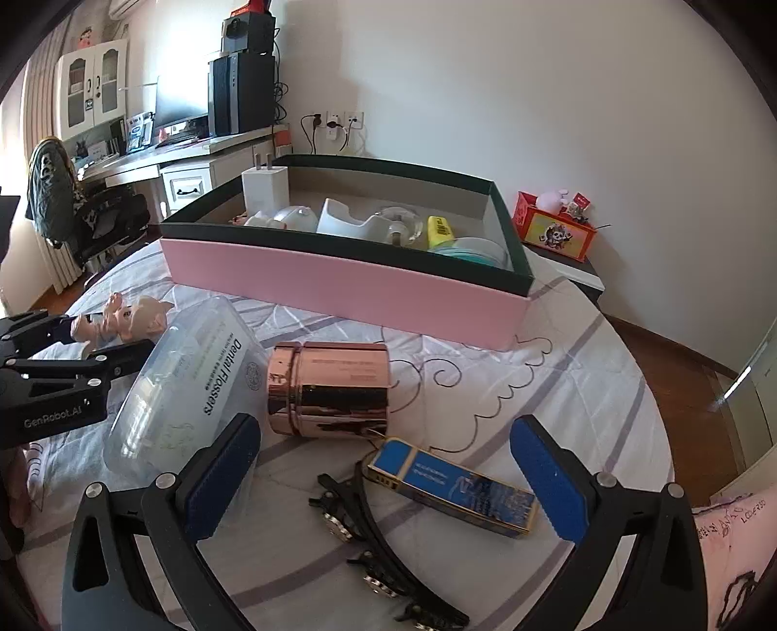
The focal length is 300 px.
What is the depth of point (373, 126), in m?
1.07
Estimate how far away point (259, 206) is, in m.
0.23
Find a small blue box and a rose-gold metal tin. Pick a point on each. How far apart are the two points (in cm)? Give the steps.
Small blue box: pixel (462, 493), depth ~ 11.1 cm
Rose-gold metal tin: pixel (325, 389), depth ~ 11.8 cm
Gap in the image plane ~ 7.3 cm
Depth gap = 11.8 - 11.1 = 0.7 cm
Straight-line distance = sqrt(gap in the image plane**2 + depth gap**2) = sqrt(7.3**2 + 0.7**2) = 7.3 cm
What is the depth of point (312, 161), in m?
0.34
